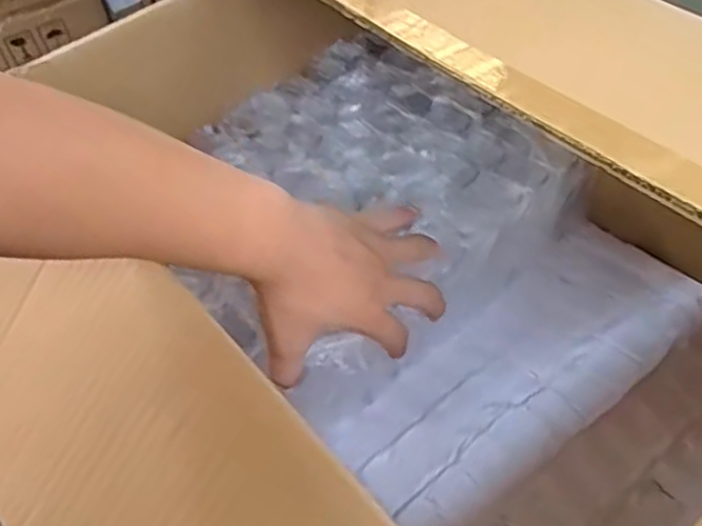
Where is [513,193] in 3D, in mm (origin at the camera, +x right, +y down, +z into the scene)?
(124, -53, 535)

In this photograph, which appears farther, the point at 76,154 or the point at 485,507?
the point at 485,507

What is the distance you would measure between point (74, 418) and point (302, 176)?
0.873 ft

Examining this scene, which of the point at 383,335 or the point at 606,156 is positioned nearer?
the point at 606,156

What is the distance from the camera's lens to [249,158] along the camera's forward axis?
0.589 metres

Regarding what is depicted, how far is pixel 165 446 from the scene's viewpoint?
1.100 ft

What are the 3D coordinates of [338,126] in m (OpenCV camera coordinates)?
(-0.011, -0.116, 0.597)

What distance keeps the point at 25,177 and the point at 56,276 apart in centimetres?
15.2

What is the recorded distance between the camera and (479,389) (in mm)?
529

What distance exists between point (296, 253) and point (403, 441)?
182 millimetres

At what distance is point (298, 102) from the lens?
62.1 cm

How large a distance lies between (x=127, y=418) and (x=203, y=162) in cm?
13.5

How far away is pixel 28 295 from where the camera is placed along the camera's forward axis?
0.418 metres

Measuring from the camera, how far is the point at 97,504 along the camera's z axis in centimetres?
36.1

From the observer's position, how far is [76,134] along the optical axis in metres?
0.289

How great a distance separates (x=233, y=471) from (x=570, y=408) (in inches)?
11.29

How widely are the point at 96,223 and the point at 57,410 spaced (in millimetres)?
131

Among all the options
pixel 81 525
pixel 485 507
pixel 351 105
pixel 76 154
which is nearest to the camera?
pixel 76 154

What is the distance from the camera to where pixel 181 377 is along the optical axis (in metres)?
0.336

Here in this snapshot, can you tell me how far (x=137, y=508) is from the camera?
1.129ft

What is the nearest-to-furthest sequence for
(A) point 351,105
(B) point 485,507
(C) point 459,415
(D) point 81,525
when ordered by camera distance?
(D) point 81,525
(B) point 485,507
(C) point 459,415
(A) point 351,105

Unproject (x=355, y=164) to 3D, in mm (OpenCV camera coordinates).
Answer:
(3, -80, 567)

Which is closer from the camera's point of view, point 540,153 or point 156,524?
point 156,524
